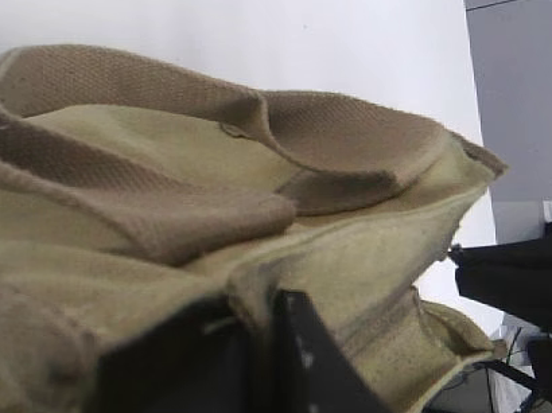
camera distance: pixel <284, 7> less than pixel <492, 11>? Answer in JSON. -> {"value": true}
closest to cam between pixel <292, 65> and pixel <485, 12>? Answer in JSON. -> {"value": "pixel <292, 65>"}
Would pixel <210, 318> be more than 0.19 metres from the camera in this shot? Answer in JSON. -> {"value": false}
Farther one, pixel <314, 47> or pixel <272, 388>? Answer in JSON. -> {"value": "pixel <314, 47>"}
